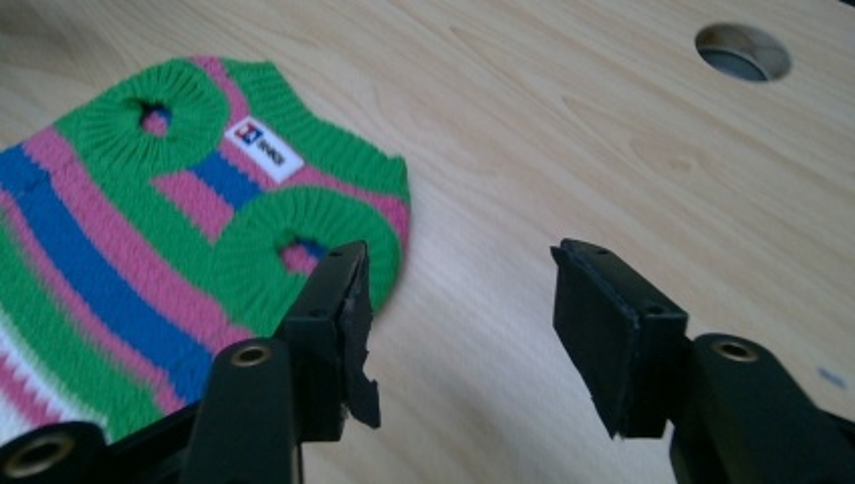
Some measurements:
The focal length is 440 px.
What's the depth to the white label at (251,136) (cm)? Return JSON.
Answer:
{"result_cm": 19.0}
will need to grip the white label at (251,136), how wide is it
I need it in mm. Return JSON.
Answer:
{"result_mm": 15}
